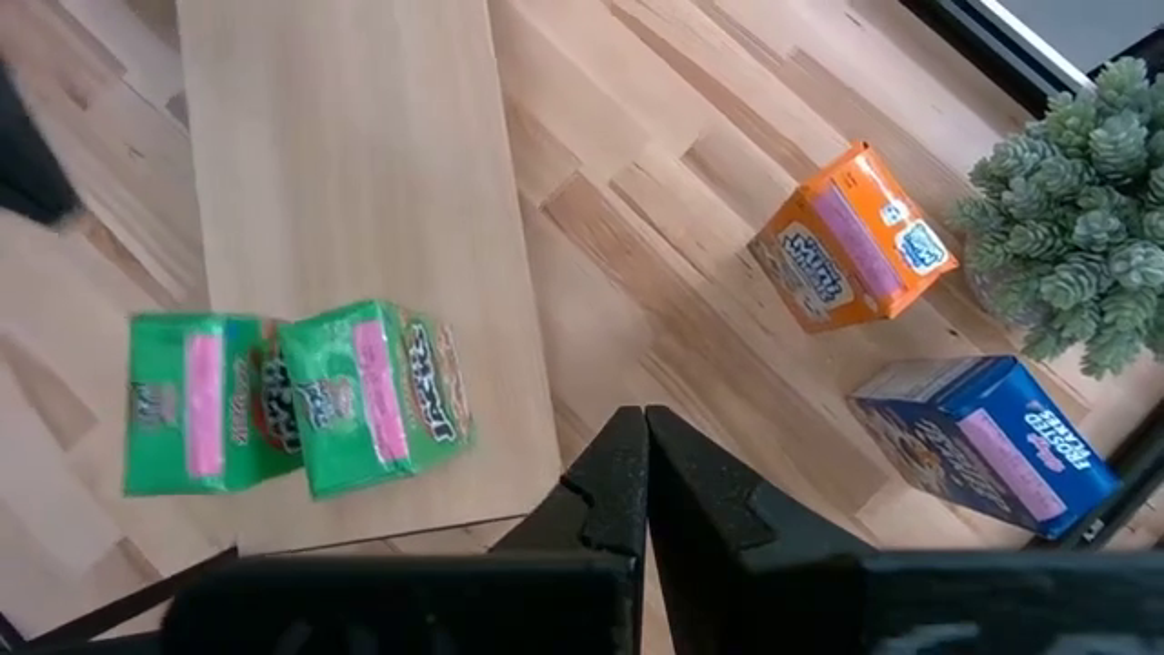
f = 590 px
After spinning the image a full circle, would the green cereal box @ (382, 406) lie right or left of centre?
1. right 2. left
2
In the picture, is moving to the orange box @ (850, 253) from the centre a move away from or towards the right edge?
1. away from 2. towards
2
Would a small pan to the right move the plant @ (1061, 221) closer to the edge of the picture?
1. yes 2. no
2
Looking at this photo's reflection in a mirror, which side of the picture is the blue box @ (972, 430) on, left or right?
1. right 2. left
2
